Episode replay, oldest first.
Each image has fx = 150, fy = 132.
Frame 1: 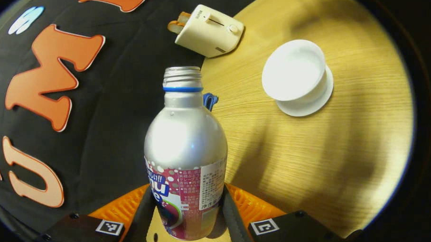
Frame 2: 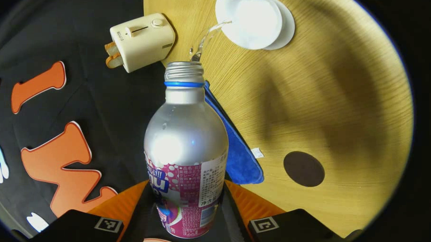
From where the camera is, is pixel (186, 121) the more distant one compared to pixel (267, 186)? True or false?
false
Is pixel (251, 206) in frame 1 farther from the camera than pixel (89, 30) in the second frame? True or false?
false
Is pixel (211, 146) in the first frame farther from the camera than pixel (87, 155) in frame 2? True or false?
false
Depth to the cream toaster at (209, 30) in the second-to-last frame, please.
~0.325 m
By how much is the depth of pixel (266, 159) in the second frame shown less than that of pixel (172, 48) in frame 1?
0.121 m
